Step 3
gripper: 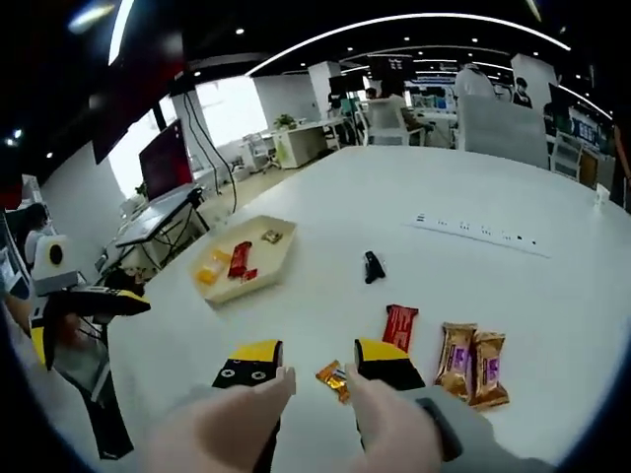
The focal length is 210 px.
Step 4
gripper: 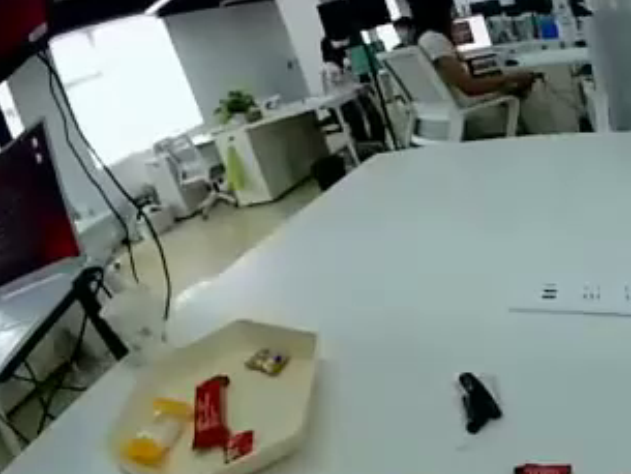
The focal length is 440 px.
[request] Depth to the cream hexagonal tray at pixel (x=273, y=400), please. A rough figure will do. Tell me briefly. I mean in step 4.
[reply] Estimated at 358 millimeters.
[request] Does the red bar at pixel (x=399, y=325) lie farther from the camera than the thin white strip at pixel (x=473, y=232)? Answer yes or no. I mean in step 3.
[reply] no
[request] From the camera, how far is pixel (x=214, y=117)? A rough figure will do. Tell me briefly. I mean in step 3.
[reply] Depth: 3743 millimeters.
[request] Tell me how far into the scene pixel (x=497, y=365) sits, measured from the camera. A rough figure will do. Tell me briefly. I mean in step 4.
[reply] Roughly 314 millimeters from the viewpoint.
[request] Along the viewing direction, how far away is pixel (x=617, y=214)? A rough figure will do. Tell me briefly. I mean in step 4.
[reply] Maybe 452 millimeters.
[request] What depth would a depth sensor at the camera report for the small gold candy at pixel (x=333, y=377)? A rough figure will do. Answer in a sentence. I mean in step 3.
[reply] That's 166 millimeters.
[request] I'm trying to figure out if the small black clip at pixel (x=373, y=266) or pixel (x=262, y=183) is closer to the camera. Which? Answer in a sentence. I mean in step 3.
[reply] The small black clip at pixel (x=373, y=266) is nearer the lens.
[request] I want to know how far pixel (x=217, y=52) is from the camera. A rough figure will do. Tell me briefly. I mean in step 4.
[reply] Around 5615 millimeters.
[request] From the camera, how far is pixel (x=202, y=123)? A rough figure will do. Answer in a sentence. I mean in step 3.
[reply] The camera is 3578 millimeters from pixel (x=202, y=123).
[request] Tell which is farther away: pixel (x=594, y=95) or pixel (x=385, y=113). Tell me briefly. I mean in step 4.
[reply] pixel (x=385, y=113)
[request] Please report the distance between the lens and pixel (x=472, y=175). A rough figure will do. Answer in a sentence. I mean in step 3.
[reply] It's 446 millimeters away.
